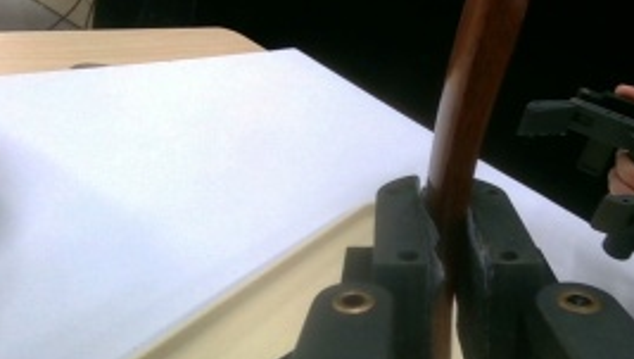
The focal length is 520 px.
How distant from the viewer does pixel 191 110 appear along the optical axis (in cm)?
43.0

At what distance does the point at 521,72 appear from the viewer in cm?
118.8

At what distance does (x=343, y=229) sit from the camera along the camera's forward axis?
344mm

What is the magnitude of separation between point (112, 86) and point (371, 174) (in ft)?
0.701

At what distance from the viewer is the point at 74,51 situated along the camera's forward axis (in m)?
0.491

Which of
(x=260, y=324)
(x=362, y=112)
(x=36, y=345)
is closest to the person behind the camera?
(x=36, y=345)

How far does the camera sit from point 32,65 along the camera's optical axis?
0.442 m

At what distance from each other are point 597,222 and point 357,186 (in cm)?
19.3

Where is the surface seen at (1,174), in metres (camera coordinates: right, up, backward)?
(-0.165, 0.002, -0.297)

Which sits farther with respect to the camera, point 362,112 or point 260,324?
point 362,112

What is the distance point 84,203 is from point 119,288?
0.213 ft

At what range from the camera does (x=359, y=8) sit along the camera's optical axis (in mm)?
1378

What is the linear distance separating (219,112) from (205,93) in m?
0.032

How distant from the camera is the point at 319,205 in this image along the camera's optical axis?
0.378 m

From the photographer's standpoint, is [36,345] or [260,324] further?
[260,324]

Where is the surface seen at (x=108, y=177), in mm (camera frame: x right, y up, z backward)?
(-122, 1, -325)

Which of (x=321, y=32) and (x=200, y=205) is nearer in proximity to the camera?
(x=200, y=205)

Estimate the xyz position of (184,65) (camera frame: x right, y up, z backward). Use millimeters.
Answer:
(-120, 105, -496)

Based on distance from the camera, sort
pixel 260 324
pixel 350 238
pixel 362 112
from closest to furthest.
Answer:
pixel 260 324
pixel 350 238
pixel 362 112

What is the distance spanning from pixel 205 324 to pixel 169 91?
0.252 metres

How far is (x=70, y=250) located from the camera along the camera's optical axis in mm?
269

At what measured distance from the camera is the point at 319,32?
4.802ft

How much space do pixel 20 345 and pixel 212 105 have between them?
0.263 metres
